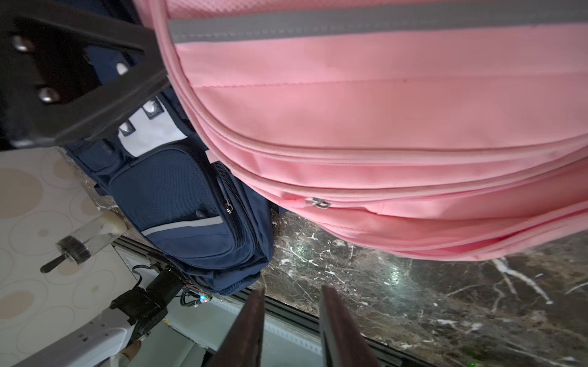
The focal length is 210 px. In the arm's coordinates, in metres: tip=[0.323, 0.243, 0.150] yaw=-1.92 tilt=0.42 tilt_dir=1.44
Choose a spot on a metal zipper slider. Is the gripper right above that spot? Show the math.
Metal zipper slider: pixel (318, 202)
Going straight down, the gripper lands at: (329, 214)
Error right in the image: about -0.009 m
Error up in the image: about 0.005 m
Image right, in the arm's axes = (cos(yaw), sin(yaw)) = (cos(-1.92), sin(-1.92)) = (-0.342, -0.940)
Image up, in the arm's axes = (-sin(yaw), cos(yaw)) = (0.940, -0.342)
Move = error right * image right + error up * image up = -0.009 * (-0.342, -0.940) + 0.005 * (0.940, -0.342) = (0.008, 0.007) m
Target = tip + move = (0.323, 0.243) + (0.008, 0.007) = (0.331, 0.250) m
Distance to move = sqrt(0.008^2 + 0.007^2) = 0.011 m
Lined up (within 0.02 m)? 0.011 < 0.02, so yes
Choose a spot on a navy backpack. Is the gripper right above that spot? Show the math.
Navy backpack: pixel (177, 196)
Going straight down, the gripper lands at: (329, 214)
Error right in the image: about -0.215 m
Error up in the image: about -0.070 m, after correcting for the viewing angle (in raw pixels, the point is above the landing spot)
Image right, in the arm's axes = (cos(yaw), sin(yaw)) = (cos(-1.92), sin(-1.92)) = (-0.342, -0.940)
Image up, in the arm's axes = (-sin(yaw), cos(yaw)) = (0.940, -0.342)
Move = error right * image right + error up * image up = -0.215 * (-0.342, -0.940) + (-0.070) * (0.940, -0.342) = (0.008, 0.226) m
Target = tip + move = (0.323, 0.243) + (0.008, 0.226) = (0.331, 0.469) m
Distance to move = sqrt(0.008^2 + 0.226^2) = 0.226 m
Lined up (within 0.02 m)? 0.226 >= 0.02, so no
